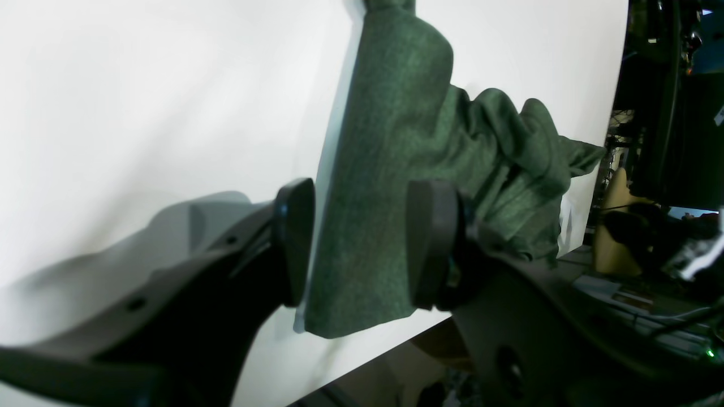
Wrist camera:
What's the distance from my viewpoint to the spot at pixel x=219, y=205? 13.3 cm
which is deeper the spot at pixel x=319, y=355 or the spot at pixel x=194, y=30 the spot at pixel x=319, y=355
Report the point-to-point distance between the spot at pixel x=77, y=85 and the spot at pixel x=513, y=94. 32.5 cm
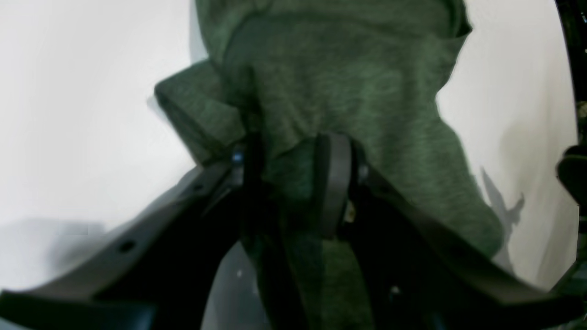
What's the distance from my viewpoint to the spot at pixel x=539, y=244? 33.5 cm
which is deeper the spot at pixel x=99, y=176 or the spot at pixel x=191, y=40 the spot at pixel x=191, y=40
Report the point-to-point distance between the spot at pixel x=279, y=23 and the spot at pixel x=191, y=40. 4.5 cm
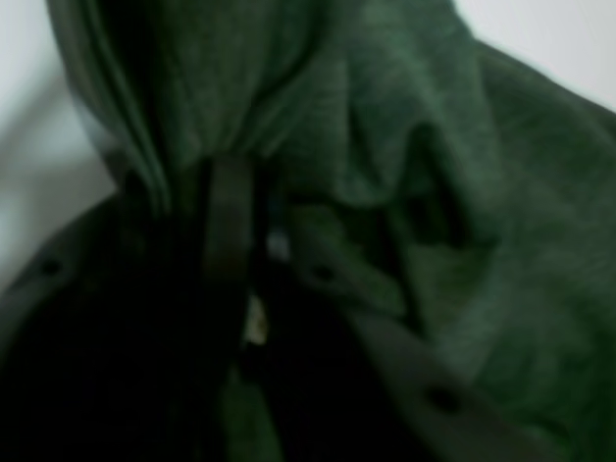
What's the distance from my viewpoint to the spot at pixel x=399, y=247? 15.8 cm
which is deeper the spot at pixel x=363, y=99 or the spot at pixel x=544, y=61 the spot at pixel x=544, y=61
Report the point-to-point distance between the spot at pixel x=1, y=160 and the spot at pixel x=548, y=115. 16.2 cm
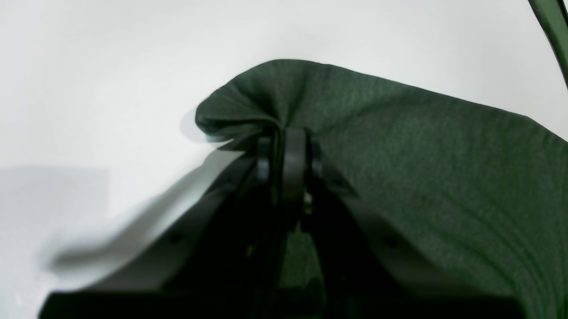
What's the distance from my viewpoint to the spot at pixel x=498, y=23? 21.7 cm
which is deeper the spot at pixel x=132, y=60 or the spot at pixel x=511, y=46 the spot at pixel x=511, y=46
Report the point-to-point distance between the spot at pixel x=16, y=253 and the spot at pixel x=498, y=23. 36.4 cm
